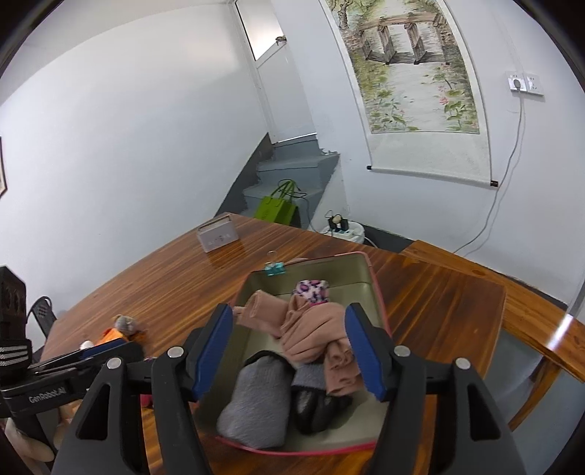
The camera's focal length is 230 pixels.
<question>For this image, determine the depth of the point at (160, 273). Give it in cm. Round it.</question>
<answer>Looks like 60 cm.</answer>
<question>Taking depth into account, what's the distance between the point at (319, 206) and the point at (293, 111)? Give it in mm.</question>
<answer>approx 907 mm</answer>
